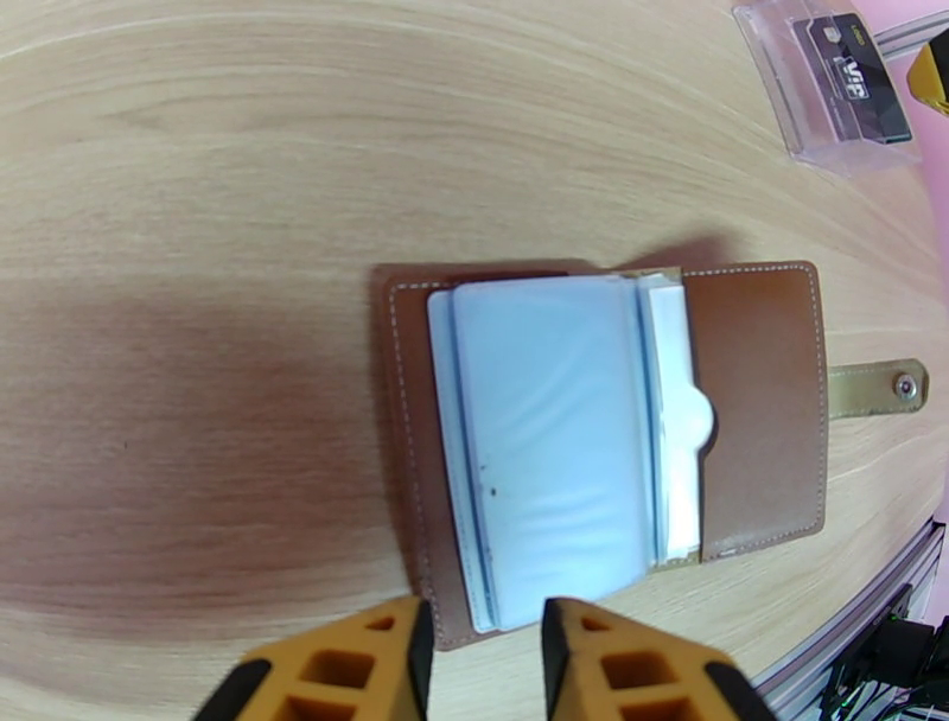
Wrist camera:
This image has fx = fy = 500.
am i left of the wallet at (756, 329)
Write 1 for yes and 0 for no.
1
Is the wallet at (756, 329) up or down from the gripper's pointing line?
Up
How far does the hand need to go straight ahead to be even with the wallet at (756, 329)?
About 8.2 centimeters
